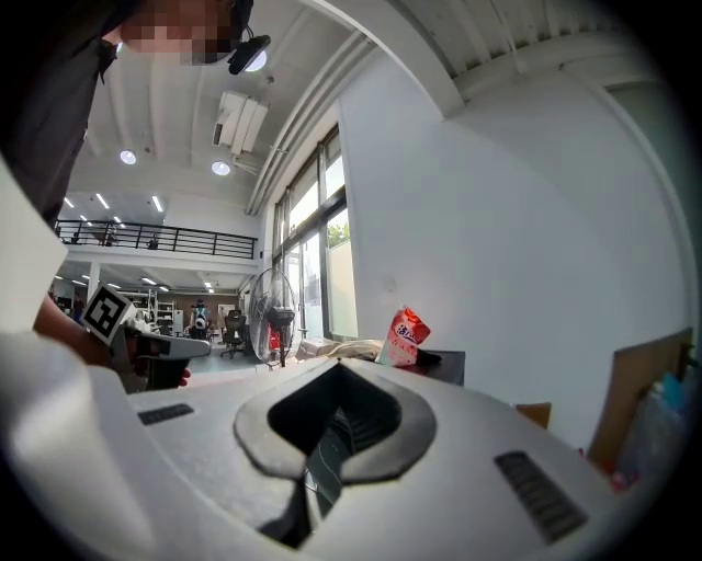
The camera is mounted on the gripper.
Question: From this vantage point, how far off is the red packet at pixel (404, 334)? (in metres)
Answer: Approximately 0.63m.

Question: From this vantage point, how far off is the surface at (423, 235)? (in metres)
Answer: Approximately 1.04m.

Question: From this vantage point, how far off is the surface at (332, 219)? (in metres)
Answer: Approximately 2.49m.

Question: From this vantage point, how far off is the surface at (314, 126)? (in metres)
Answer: Approximately 2.58m.

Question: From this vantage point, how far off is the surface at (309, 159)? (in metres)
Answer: Approximately 3.31m.

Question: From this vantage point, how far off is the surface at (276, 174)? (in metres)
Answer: Approximately 3.89m.

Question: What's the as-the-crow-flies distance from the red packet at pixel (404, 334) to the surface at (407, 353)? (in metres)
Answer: Approximately 0.08m.

